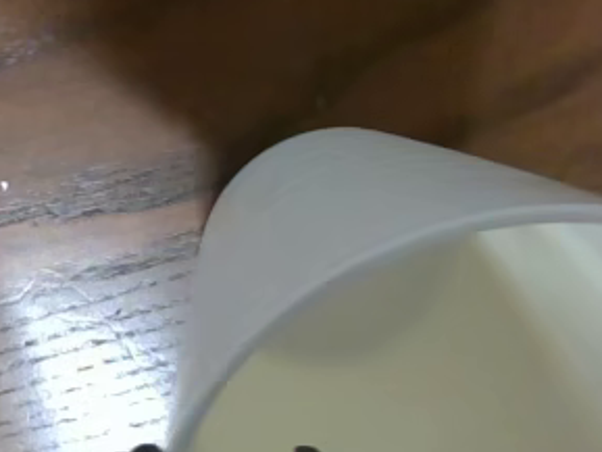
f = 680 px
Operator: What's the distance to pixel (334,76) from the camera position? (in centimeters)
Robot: It's 13.9 centimeters away.
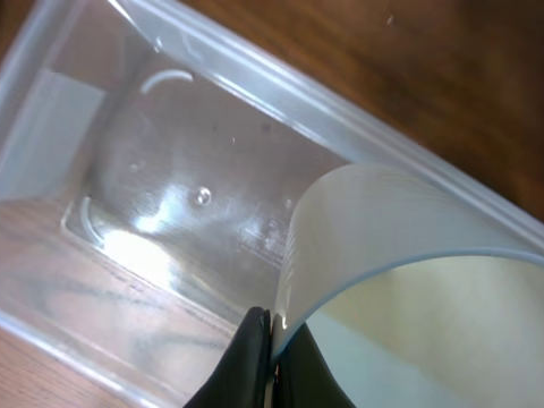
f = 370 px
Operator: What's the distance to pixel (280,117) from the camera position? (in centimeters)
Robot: It's 26.5 centimeters away.
